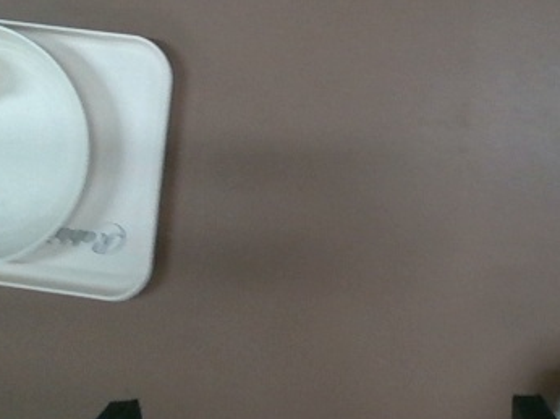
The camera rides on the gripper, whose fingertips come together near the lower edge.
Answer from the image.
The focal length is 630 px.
- Sideways move to line up with the tray at (x=97, y=258), please. I need it in inches. Round it. Answer in JSON. Positive means right.
- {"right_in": -8}
- Moving forward 6.2 inches along where it's aimed, does the hand stay short of the tray at (x=97, y=258)? Answer in JSON.
- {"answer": true}
